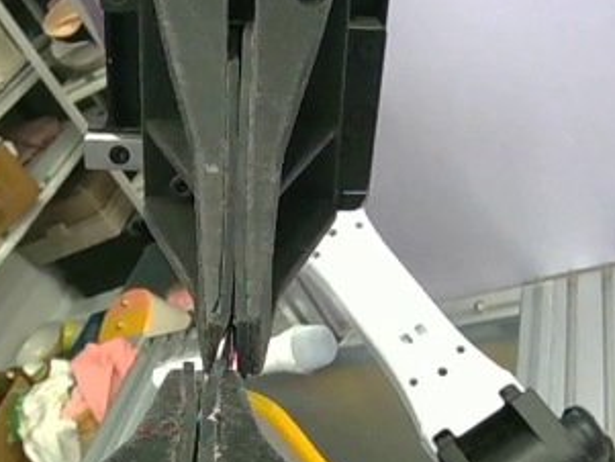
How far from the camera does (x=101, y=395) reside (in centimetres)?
196.6

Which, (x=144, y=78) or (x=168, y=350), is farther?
(x=168, y=350)

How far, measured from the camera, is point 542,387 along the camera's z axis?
2.170ft

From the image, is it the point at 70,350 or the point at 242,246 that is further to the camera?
the point at 70,350

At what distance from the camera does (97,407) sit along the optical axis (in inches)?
76.82

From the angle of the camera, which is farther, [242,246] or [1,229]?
[1,229]

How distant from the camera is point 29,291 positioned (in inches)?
110.42

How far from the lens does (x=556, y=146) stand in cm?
67.1

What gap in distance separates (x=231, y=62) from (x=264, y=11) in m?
0.012

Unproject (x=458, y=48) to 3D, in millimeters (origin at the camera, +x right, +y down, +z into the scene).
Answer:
(115, -140, 638)

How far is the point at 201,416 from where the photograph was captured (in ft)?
0.385

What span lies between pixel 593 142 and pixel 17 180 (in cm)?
208.7

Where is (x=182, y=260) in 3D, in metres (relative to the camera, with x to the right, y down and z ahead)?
(-0.029, 0.007, 0.186)

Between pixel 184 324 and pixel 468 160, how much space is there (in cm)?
180.2

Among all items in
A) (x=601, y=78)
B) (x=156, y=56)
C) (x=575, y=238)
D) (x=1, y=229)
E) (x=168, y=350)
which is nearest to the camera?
(x=156, y=56)

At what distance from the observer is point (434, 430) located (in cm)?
46.4

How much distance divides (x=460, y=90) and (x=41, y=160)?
2.215m

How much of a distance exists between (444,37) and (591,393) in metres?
0.297

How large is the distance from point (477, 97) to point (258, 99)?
20.67 inches

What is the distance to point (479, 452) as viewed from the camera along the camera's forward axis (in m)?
0.451

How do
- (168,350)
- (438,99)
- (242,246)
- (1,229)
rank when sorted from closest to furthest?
(242,246) → (438,99) → (168,350) → (1,229)

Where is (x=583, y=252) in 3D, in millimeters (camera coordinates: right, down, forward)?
(243, 20, 733)

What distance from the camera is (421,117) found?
26.97 inches
